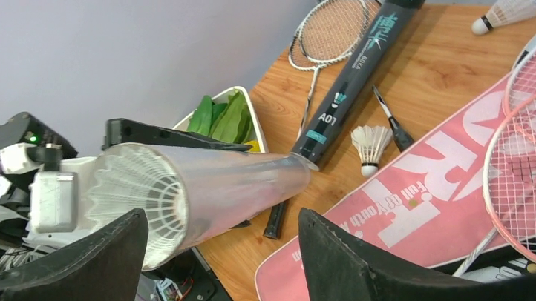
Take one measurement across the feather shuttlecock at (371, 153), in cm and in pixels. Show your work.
Physical size ~ 8.0 cm
Edge pixels: (371, 127), (371, 175)
Apparent size = 175 - 127 = 48 px
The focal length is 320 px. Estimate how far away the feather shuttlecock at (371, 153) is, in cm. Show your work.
Depth = focal length * physical size / apparent size = 320 * 8.0 / 48 = 53.3 cm
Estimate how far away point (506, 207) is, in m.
0.38
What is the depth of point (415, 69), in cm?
59.0
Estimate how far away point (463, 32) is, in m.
0.56
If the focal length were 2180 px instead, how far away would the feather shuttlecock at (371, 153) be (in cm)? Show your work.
Depth = focal length * physical size / apparent size = 2180 * 8.0 / 48 = 363.3 cm
